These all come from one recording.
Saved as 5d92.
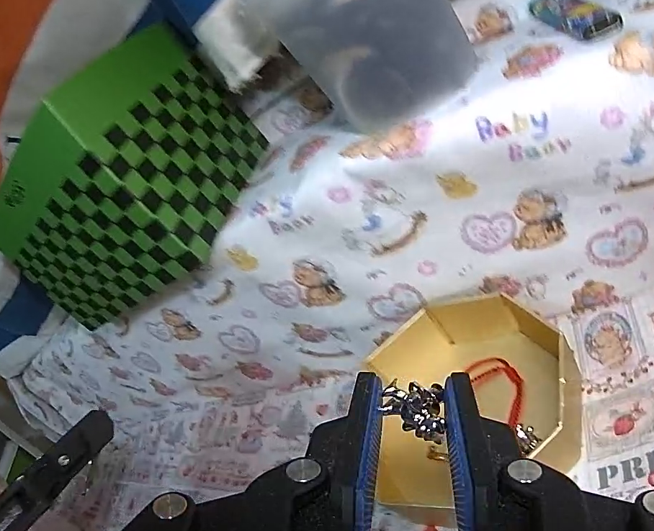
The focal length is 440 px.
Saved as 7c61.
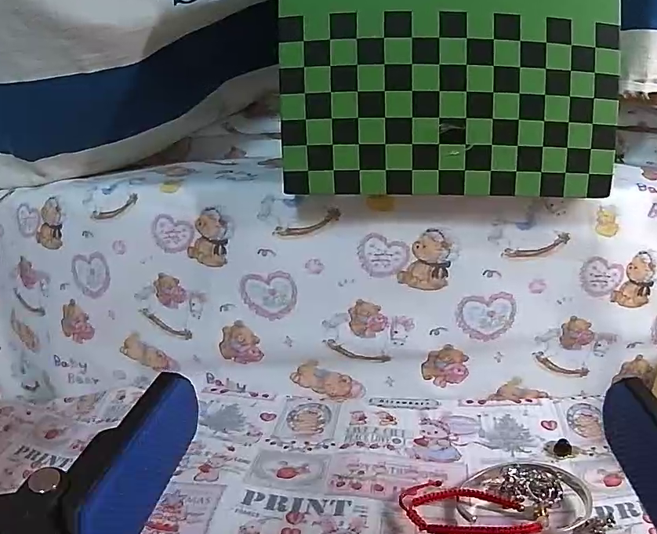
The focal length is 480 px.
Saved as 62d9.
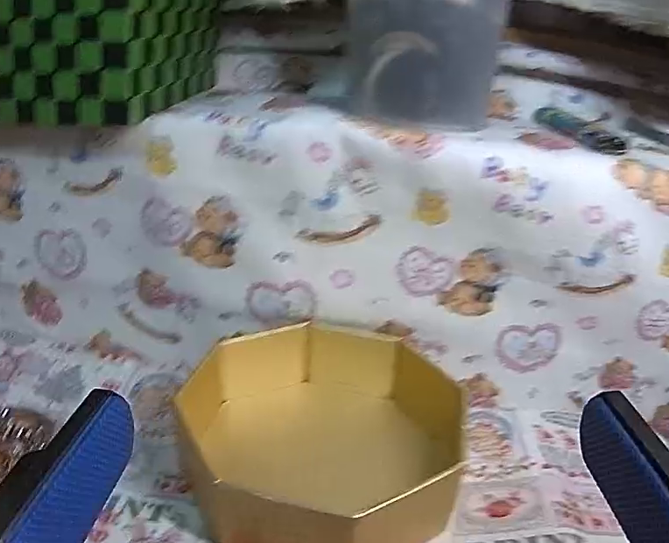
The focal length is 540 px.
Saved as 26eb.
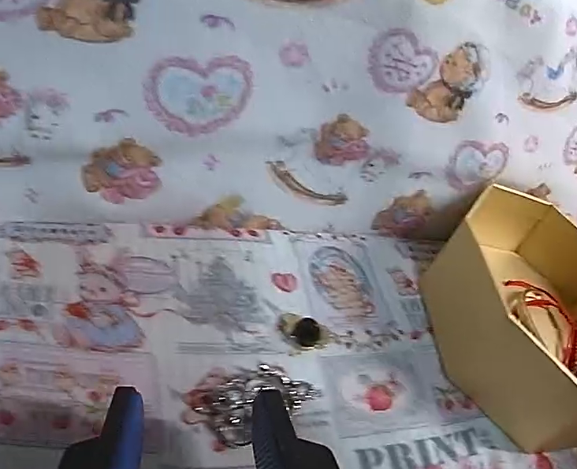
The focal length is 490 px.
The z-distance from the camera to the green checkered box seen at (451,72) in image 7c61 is 0.21 m.
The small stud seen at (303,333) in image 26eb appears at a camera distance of 0.17 m.
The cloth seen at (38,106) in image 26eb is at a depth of 0.14 m.
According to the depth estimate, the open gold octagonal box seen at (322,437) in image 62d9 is 0.25 m from the camera.
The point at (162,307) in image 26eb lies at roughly 0.16 m from the camera.
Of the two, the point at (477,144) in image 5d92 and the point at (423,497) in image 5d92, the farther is the point at (423,497) in image 5d92.
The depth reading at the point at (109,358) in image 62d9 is 0.29 m.
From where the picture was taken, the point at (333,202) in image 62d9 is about 0.25 m away.
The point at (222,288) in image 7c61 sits 0.30 m from the camera.
